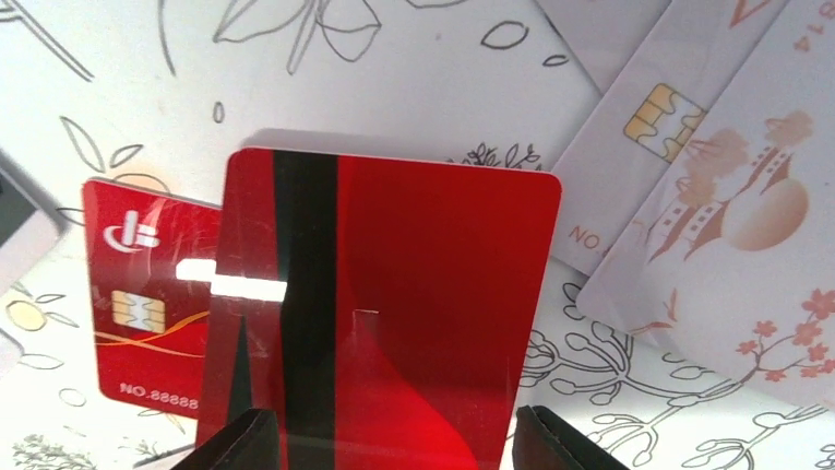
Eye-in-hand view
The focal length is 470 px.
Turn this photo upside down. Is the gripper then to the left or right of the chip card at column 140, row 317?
left

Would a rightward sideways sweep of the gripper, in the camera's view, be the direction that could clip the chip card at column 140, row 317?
no

